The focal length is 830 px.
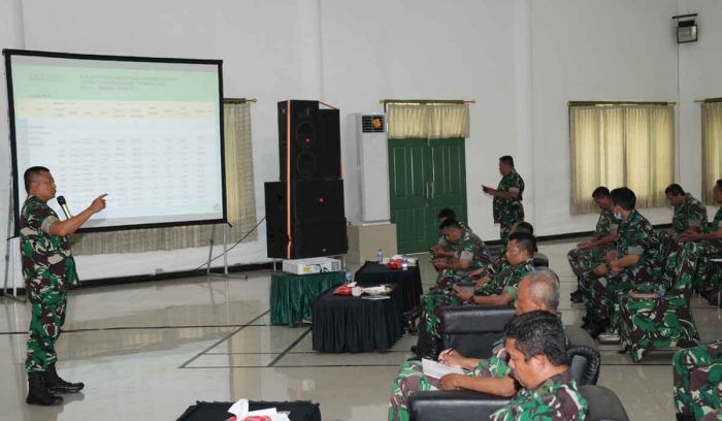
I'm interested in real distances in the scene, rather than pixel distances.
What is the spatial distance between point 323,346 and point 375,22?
7951 mm

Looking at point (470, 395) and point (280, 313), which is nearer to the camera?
point (470, 395)

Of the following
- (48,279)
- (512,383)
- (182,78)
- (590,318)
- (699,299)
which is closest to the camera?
(512,383)

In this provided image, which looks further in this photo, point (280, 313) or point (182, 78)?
point (182, 78)

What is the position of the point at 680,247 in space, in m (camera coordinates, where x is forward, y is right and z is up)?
(6.98, 2.67, -0.31)

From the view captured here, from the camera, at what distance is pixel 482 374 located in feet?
12.8

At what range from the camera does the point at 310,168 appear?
847cm

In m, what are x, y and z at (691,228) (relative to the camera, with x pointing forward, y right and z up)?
(8.80, 3.49, -0.19)

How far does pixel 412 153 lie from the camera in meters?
14.0

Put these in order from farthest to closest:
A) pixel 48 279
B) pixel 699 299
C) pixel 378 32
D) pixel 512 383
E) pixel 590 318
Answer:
pixel 378 32, pixel 699 299, pixel 590 318, pixel 48 279, pixel 512 383

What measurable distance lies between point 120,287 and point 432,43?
657 cm

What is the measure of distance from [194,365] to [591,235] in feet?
35.3

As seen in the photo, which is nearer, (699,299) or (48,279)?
(48,279)

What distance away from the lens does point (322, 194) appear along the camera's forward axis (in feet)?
27.9

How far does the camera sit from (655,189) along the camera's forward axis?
1681 centimetres

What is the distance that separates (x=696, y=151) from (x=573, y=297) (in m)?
9.41

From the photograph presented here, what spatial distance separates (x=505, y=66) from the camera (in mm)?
14984

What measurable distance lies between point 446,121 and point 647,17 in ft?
17.9

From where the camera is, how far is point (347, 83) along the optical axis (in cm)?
1334

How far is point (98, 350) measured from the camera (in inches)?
293

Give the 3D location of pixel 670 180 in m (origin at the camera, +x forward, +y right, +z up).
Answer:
(16.97, 6.31, 0.62)

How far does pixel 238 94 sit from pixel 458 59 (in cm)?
416

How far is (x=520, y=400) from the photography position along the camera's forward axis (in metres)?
2.88
